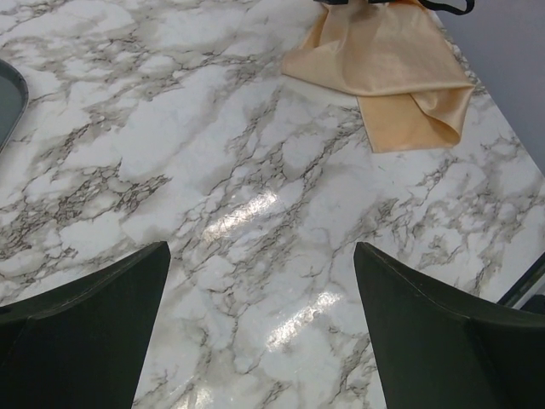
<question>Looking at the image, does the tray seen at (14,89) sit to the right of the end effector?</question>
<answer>No</answer>
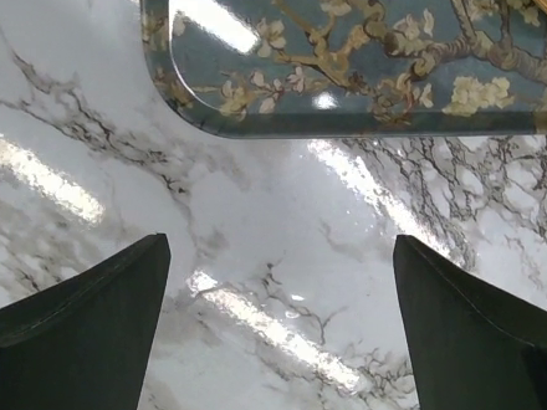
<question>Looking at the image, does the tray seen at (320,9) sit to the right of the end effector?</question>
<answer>Yes</answer>
